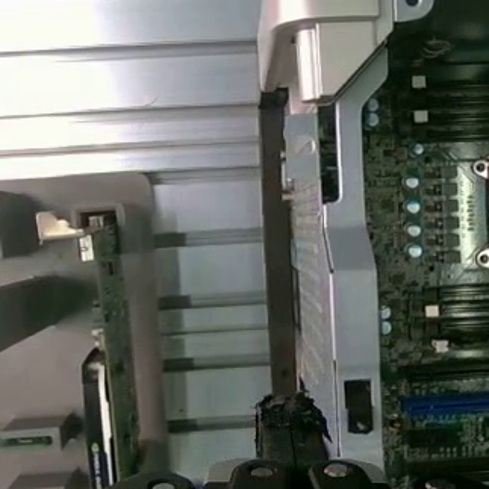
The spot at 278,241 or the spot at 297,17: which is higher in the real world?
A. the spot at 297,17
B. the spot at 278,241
A.

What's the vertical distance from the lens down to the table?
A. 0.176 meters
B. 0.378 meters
B.

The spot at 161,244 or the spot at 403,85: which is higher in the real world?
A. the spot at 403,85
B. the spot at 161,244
A.

